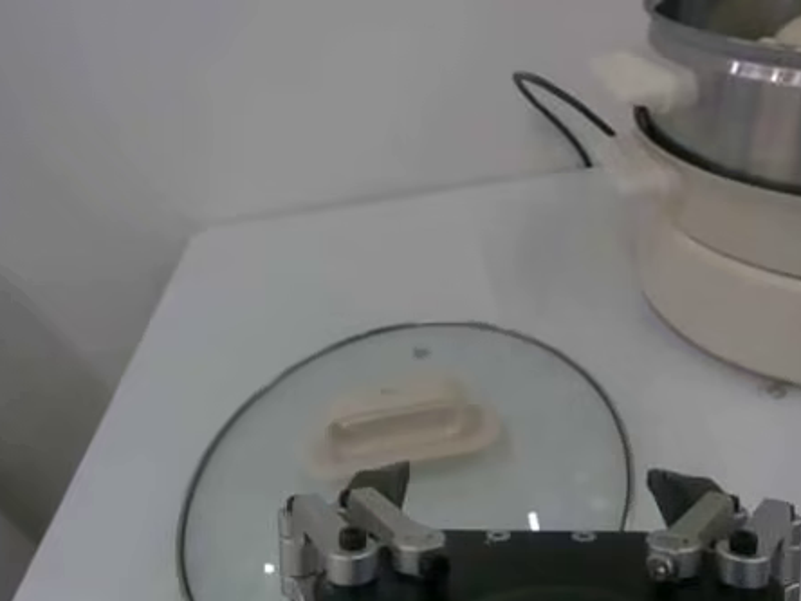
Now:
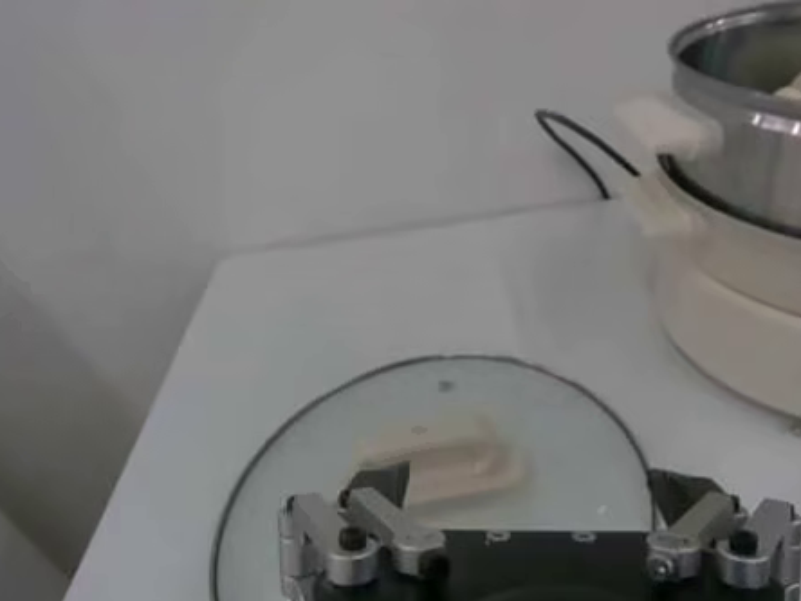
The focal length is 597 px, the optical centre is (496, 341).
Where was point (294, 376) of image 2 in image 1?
[266, 345]
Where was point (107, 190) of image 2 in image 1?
[70, 158]
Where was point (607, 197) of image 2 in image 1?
[589, 165]
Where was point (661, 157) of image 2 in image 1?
[637, 114]
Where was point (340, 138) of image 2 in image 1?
[311, 102]
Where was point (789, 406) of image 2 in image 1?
[768, 367]
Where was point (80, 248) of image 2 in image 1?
[44, 219]
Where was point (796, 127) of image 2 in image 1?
[775, 74]
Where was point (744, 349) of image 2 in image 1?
[722, 309]
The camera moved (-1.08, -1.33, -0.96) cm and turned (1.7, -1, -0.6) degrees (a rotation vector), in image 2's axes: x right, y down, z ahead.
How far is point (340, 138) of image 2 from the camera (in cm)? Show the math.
In image 1: (311, 102)
Lens distortion: small
Without the rotation = (311, 102) rotated by (-1.7, 1, 0.6) degrees = (327, 122)
Shift in y = 122 - 138 = -16 px
Pixels from centre = 122 - 341 = -219 px
Depth = (focal length * move down - pixels from centre * move ahead) / shift = (597 * (-1.33) - (-219) * (-0.96)) / (-16) = (-794.01 - 210.24) / (-16) = -1004.25 / (-16) = 62.8 cm
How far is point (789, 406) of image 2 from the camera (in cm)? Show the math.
In image 1: (768, 367)
Lens distortion: small
Without the rotation = (768, 367) rotated by (-1.7, 1, 0.6) degrees = (781, 388)
Shift in y = 388 - 406 = -18 px
Pixels from centre = 388 - 341 = 47 px
Depth = (focal length * move down - pixels from centre * move ahead) / shift = (597 * (-1.33) - 47 * (-0.96)) / (-18) = (-794.01 - (-45.12)) / (-18) = -748.89 / (-18) = 41.6 cm
